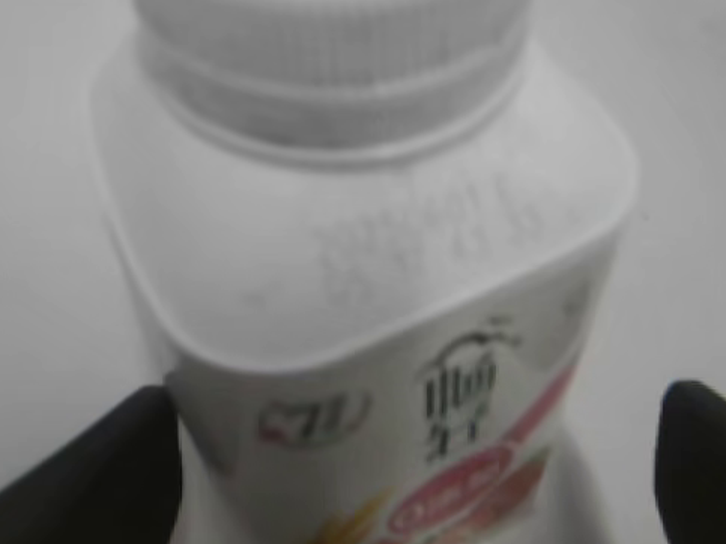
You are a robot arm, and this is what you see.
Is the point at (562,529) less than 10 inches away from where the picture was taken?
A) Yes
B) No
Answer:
A) Yes
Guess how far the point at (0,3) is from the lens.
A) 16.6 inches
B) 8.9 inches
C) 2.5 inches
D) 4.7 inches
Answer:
B) 8.9 inches
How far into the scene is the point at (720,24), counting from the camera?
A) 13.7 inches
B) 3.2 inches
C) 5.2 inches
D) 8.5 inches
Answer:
D) 8.5 inches
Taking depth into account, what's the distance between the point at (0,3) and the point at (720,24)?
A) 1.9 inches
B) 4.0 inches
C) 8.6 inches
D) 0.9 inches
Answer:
C) 8.6 inches
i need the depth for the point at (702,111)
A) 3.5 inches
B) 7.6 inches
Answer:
B) 7.6 inches
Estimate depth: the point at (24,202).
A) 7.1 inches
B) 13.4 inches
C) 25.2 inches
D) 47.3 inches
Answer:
A) 7.1 inches
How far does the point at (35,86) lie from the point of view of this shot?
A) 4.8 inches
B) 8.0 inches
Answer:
B) 8.0 inches
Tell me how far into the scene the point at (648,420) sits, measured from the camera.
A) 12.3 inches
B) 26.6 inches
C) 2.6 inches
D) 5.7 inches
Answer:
D) 5.7 inches
